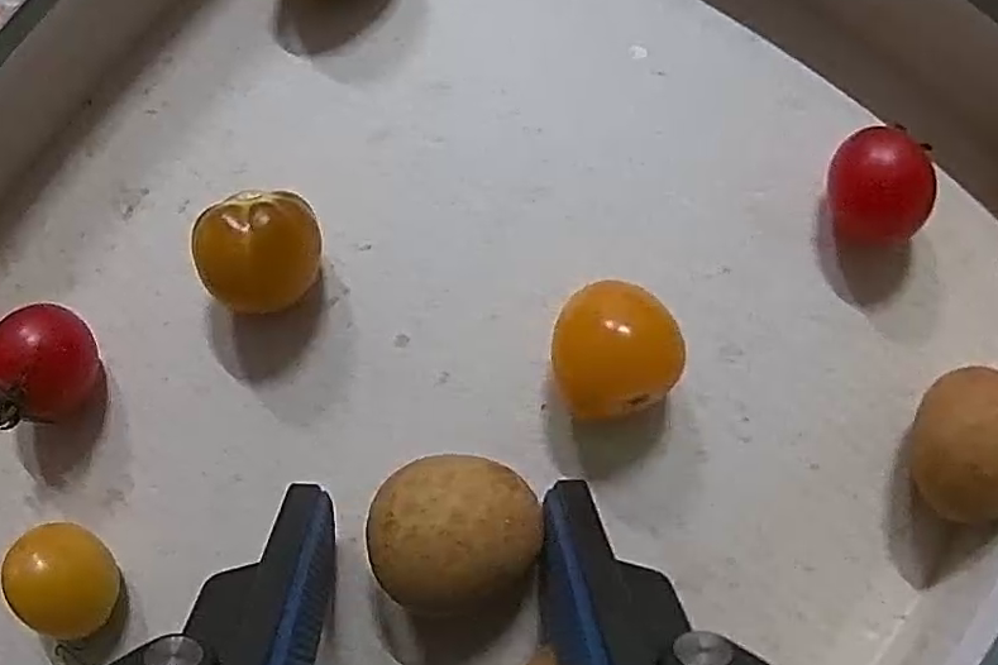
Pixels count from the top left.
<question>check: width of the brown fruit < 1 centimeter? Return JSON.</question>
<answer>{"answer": false}</answer>
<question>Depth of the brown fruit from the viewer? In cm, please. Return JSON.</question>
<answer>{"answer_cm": 10.8}</answer>
